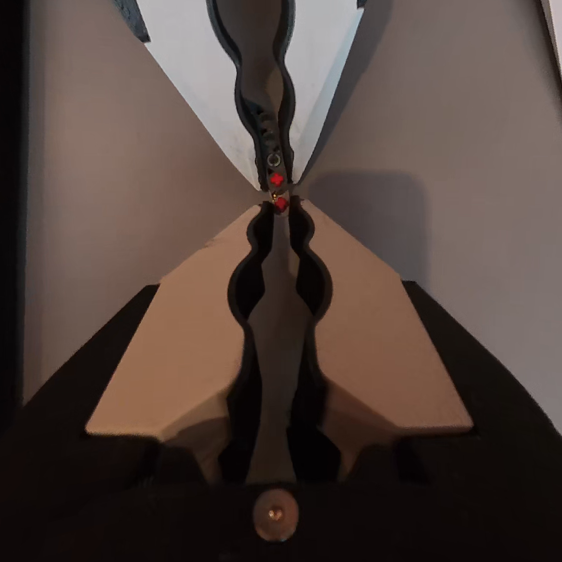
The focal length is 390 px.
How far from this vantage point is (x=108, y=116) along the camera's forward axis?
17.1 centimetres

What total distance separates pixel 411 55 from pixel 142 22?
0.374 ft

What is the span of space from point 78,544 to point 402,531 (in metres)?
0.040

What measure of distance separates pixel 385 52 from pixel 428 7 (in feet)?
0.093

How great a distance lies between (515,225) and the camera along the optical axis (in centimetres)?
14.9

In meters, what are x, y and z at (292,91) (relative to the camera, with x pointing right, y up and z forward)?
(0.004, 0.061, 0.119)

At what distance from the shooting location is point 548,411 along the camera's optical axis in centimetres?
14.2

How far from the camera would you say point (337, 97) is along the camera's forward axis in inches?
6.32

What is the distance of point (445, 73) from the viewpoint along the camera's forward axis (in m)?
0.156

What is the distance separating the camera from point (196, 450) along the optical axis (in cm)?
7.2

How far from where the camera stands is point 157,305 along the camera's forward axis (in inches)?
3.57

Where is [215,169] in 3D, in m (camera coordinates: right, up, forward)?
(-0.028, 0.049, 0.164)

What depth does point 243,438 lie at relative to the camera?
0.499ft

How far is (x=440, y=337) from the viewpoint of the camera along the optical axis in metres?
0.082

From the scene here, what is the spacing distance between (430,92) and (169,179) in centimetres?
11.7

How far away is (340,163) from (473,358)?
0.103m

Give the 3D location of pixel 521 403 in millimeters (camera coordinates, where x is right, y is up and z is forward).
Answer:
(42, -21, 70)
